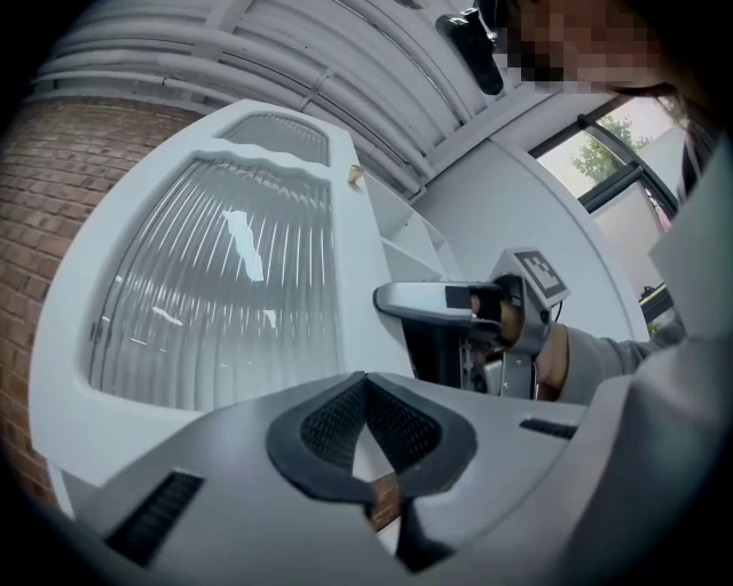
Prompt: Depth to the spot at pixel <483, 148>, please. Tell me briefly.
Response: Somewhere near 107.3 cm.

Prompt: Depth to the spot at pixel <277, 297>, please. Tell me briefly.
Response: Somewhere near 14.4 cm.

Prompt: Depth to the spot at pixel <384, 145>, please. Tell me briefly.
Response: Somewhere near 96.4 cm.

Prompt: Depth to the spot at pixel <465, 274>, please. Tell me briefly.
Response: Somewhere near 110.3 cm.

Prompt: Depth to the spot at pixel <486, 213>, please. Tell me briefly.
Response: Somewhere near 104.1 cm.

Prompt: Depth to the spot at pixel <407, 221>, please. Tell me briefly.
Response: Somewhere near 71.5 cm.

